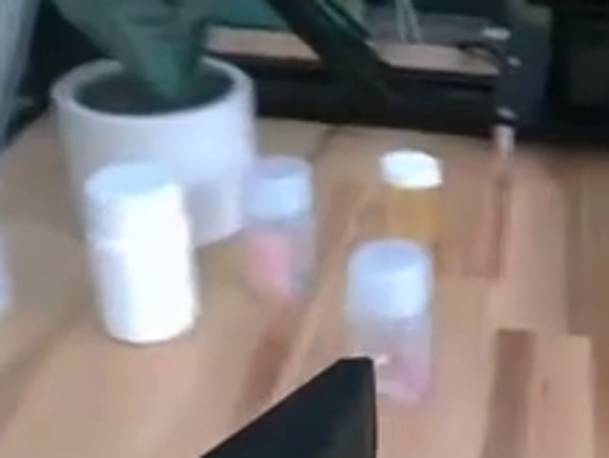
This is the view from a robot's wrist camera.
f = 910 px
Estimate the camera's range to pixel <276, 293>. No need to be exact.
Answer: Depth: 44 centimeters.
I wonder if pixel <29, 108> is further away from the camera than pixel <186, 296>. Write 1 for yes and 0 for no.
Answer: 1
distance from pixel <478, 167> to pixel <186, 296>? No need to be exact.
Answer: 23 centimeters
Find the distance between pixel <18, 102> and pixel <29, 108>. No need to be exact.
Answer: It comes to 1 centimeter.
Checking: how far is pixel <478, 167> from my camera right now? No need to be exact.
Answer: 57 centimeters, roughly.
